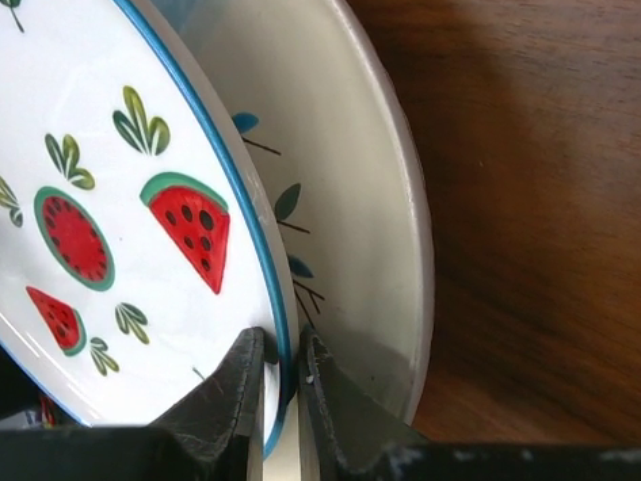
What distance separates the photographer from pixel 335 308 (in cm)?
13.6

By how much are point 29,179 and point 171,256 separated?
6.1 cm

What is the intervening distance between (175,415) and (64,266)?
0.13 m

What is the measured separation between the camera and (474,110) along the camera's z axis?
146mm

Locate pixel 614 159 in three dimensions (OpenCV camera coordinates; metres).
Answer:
(0.067, -0.018, 0.127)

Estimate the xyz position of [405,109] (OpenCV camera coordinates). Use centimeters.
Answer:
(2.4, -3.8, 15.9)

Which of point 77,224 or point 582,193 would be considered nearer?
point 582,193

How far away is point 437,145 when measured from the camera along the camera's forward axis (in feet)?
0.51

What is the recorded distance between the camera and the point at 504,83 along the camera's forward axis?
140 mm

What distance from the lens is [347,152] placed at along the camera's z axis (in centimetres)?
12.4

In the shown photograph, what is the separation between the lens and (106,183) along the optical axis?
153 millimetres

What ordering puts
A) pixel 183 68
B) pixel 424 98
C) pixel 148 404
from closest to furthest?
pixel 183 68, pixel 424 98, pixel 148 404

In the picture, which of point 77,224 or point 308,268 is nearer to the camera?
point 308,268

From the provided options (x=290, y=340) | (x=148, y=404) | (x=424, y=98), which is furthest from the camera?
(x=148, y=404)

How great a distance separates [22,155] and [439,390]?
15.5 cm

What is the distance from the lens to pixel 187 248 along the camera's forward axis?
148 millimetres

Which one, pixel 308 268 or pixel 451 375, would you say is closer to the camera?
pixel 308 268

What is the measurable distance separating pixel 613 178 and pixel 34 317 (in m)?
0.22

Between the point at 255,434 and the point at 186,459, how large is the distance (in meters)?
0.04

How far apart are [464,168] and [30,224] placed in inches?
5.92

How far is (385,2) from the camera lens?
156mm

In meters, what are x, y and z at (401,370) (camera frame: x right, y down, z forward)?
(0.019, 0.031, 0.126)

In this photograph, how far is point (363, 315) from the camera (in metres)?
0.13
